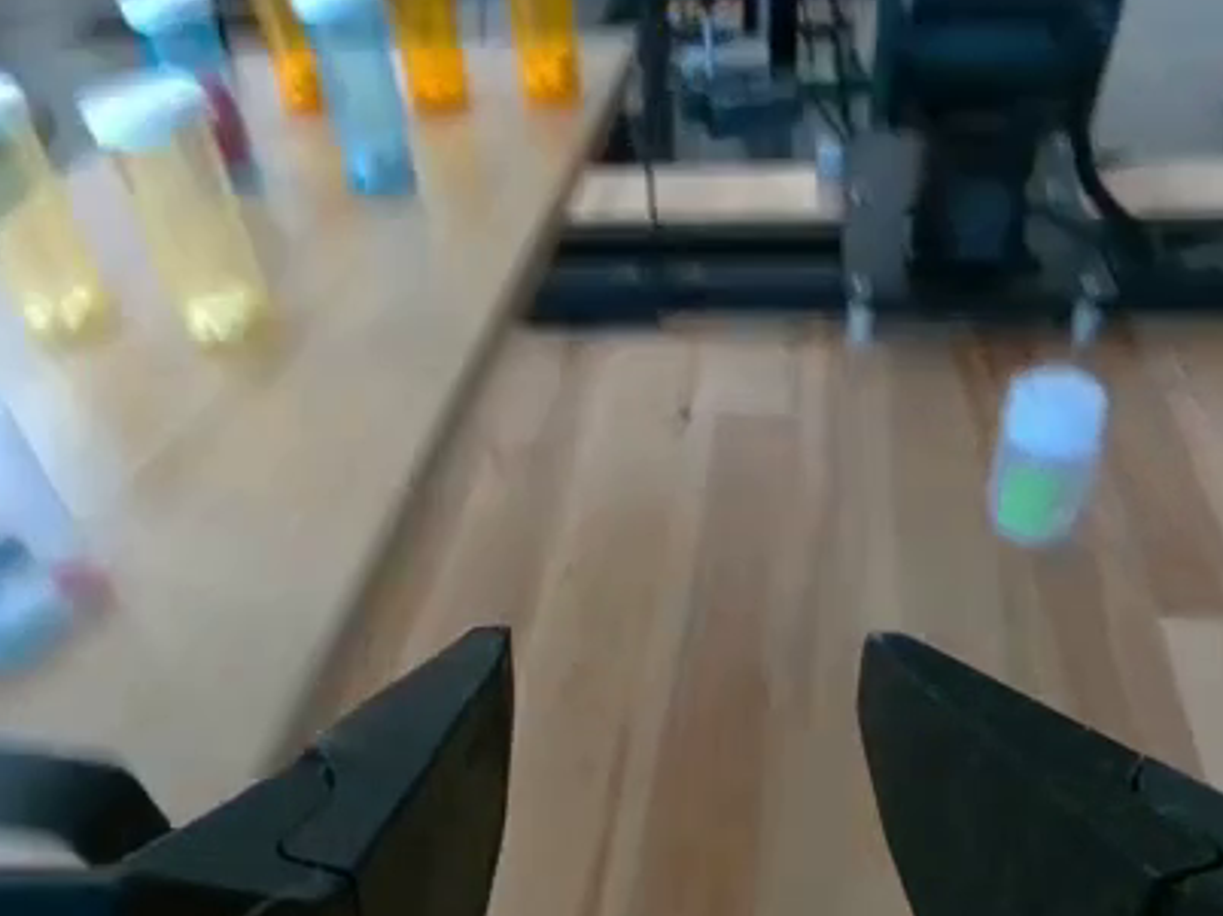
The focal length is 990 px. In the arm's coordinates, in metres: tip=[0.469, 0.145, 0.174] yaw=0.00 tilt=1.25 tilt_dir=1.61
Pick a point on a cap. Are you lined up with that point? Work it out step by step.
Cap: at (138, 104)
Where the gripper would land if lowered straight down: below the picture
Offset right in the picture ≈ -0.115 m
Offset up in the picture ≈ 0.155 m
Picture right, in the arm's axes = (cos(yaw), sin(yaw)) = (cos(0.00), sin(0.00)) = (1.000, 0.000)
Picture up, in the arm's axes = (-sin(yaw), cos(yaw)) = (0.000, 1.000)
Move = offset right × picture right + offset up × picture up = -0.115 × (1.000, 0.000) + 0.155 × (0.000, 1.000) = (-0.115, 0.155) m
Target = tip + move = (0.469, 0.145) + (-0.115, 0.155) = (0.354, 0.300) m
Distance to move = √((-0.115)² + 0.155²) = 0.193 m
Lined up (within 0.02 m)? 0.193 ≥ 0.02, so no
